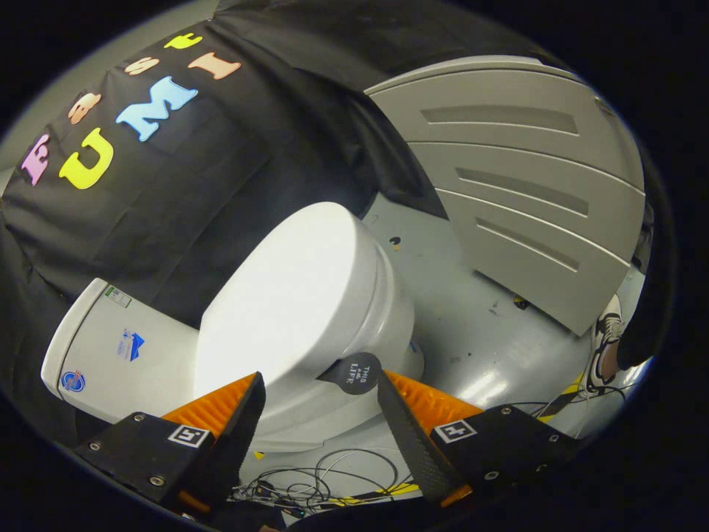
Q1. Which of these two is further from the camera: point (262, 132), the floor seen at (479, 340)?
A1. Point (262, 132).

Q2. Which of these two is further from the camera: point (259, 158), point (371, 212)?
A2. Point (371, 212).

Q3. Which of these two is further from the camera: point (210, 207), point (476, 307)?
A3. Point (210, 207).

